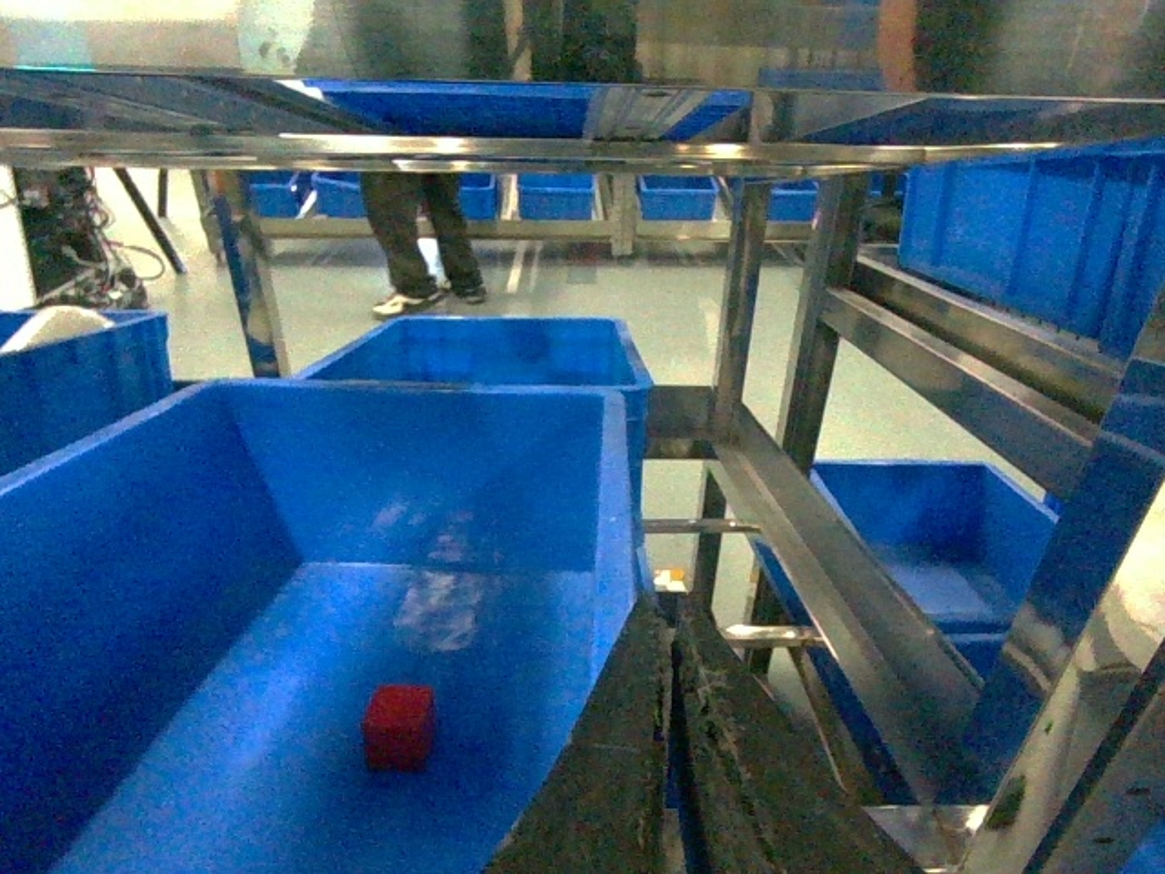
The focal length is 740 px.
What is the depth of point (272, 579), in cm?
62.9
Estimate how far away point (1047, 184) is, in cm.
71.1
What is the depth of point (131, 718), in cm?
46.8
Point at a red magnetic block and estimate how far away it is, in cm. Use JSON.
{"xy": [397, 723], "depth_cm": 42.3}
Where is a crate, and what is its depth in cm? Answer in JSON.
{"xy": [434, 518], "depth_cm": 63.5}
